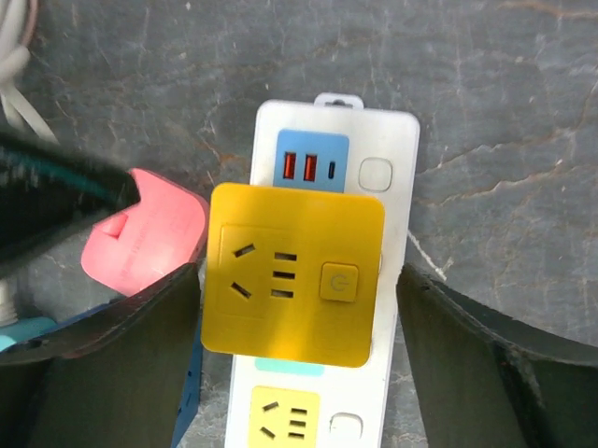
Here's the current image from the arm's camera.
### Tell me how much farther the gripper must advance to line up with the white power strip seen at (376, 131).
0.073 meters

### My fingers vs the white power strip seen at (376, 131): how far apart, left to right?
0.036 meters to the right

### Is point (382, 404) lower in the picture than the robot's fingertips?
yes

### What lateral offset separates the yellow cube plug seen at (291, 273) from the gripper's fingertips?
0.002 meters to the left

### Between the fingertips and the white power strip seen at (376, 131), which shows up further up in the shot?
the white power strip seen at (376, 131)

